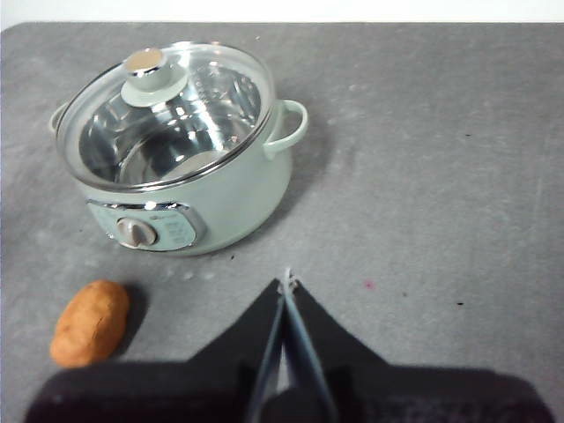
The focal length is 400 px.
Give three numbers, x, y, z, in cm: the position of the knob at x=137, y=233 relative to the camera, with axes x right, y up, z backward.
(-14.9, -2.3, -39.2)
Where in 3D space is the potato, relative to the camera? Use the camera axes x right, y up, z backward and give the answer in cm.
(-18.9, -11.1, -38.2)
What is the position of the lid in cm, measured from the camera along the axes x right, y up, z backward?
(-14.6, 12.4, -50.3)
